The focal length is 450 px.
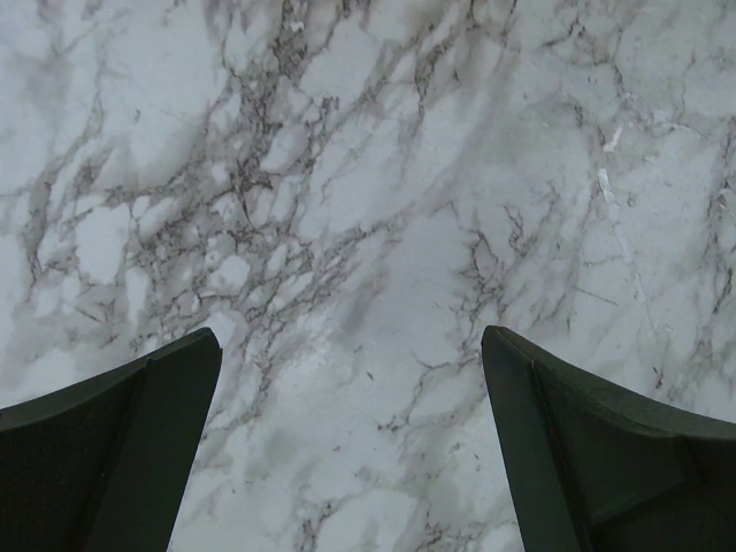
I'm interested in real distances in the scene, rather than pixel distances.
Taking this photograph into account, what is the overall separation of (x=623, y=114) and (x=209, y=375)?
0.963 ft

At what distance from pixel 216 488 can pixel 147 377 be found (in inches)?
9.97

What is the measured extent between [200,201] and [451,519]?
276 millimetres

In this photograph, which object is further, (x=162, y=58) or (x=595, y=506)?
(x=162, y=58)

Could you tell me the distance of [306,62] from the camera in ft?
0.992

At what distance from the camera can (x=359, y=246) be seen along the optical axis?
0.303m

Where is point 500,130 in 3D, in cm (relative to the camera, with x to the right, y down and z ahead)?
(8.4, -9.9, 29.4)

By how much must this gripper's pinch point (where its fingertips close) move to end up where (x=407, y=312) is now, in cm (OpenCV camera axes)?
(3.1, 0.2, 15.2)

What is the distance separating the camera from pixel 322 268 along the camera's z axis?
0.305 meters

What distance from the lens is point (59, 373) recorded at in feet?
1.052

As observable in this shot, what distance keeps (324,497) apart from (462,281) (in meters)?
0.175

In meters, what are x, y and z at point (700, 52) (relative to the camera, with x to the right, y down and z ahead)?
(0.209, -0.146, 0.284)

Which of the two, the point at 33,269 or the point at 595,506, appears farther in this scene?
the point at 33,269

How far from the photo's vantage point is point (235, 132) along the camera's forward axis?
30.7cm

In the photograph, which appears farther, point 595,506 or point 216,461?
point 216,461

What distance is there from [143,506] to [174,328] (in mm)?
233

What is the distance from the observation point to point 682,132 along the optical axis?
0.286m

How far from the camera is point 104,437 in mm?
84

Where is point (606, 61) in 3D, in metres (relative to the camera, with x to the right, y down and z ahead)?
(0.151, -0.143, 0.288)

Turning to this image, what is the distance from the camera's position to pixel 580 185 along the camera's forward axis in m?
0.291

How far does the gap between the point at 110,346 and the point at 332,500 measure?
0.623 ft

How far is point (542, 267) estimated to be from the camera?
0.294 meters

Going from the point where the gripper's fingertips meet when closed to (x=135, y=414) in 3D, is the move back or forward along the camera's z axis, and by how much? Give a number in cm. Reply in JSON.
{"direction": "back", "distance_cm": 5.4}

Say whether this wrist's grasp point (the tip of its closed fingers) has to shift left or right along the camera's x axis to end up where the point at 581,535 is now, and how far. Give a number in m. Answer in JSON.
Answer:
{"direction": "right", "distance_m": 0.046}

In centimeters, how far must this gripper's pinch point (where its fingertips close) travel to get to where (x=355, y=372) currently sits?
16.1
